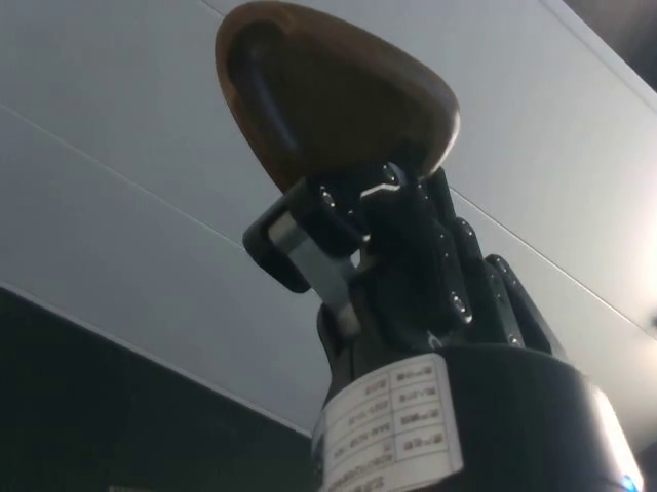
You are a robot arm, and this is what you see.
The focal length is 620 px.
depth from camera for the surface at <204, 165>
1.22 m.
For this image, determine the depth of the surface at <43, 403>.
1.39 m.
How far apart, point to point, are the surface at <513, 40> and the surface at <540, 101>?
0.14 m.
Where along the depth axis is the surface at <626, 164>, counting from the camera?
1.29 m.
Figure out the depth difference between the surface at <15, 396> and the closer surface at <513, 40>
0.23 m.
